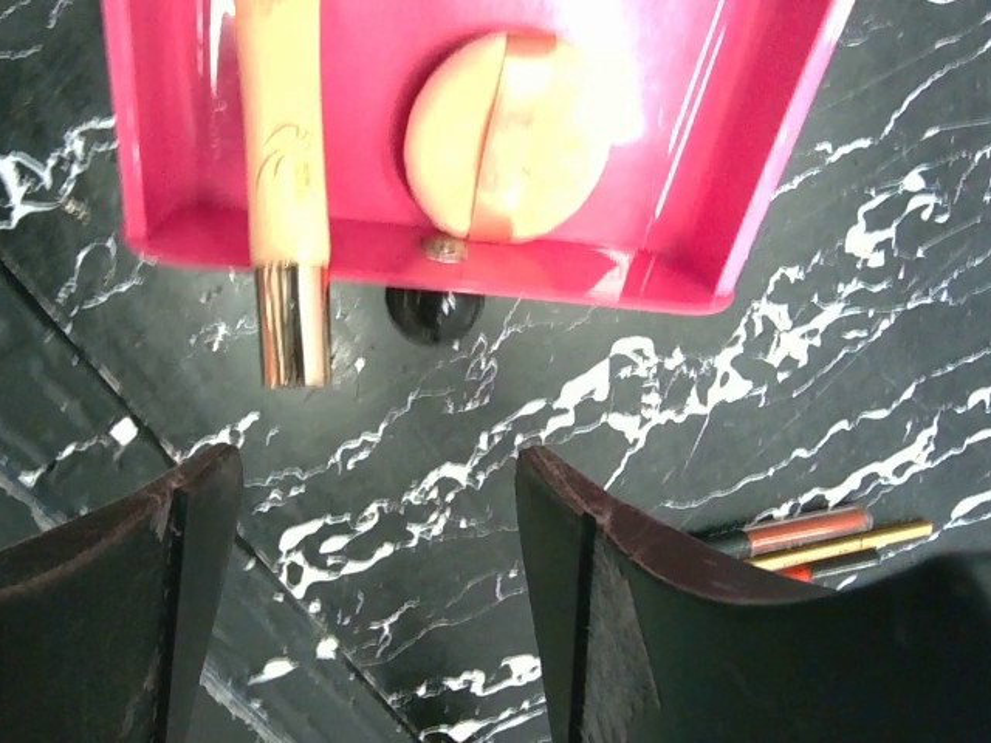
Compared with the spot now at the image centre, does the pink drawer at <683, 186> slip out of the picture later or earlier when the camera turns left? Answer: Earlier
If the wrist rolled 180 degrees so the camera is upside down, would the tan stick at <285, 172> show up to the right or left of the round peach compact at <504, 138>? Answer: Right
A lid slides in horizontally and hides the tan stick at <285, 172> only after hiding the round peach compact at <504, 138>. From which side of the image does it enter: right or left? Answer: Right
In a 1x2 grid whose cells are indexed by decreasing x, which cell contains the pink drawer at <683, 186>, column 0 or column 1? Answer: Column 0
